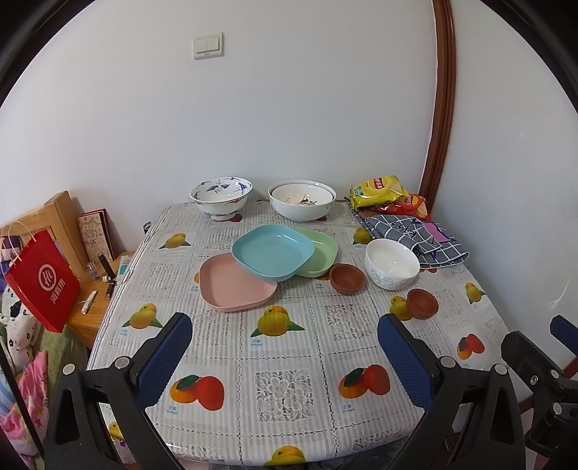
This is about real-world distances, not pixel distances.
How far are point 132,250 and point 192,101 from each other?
0.634 m

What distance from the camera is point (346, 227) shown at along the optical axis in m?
0.596

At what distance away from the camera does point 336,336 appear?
13.34 inches

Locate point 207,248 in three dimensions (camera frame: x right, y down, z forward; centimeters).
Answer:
(-18.5, -0.8, 50.5)

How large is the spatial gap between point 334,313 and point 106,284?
759 millimetres

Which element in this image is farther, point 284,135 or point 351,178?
point 351,178

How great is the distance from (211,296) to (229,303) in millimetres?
40

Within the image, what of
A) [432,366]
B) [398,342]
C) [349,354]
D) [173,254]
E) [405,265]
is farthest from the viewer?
[173,254]

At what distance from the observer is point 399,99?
1.821ft

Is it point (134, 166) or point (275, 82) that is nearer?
point (275, 82)

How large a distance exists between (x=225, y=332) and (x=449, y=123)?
0.941 metres

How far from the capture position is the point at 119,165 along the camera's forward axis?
1.887ft

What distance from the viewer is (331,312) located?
1.243 ft

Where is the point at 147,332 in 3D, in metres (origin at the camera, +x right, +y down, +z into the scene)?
(-0.241, 0.141, 0.315)

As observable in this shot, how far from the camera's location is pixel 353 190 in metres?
0.664

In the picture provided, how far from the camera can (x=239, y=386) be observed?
268 millimetres

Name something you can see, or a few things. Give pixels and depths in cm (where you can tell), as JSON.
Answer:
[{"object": "blue-patterned bowl", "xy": [221, 197]}, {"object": "folded checked cloth", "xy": [414, 239]}, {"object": "pink plate", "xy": [236, 283], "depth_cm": 41.5}, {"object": "blue plate", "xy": [272, 252], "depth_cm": 44.7}, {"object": "green plate", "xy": [318, 255]}, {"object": "white bowl", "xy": [391, 263], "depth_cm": 45.0}]

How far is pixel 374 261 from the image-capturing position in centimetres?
45.4
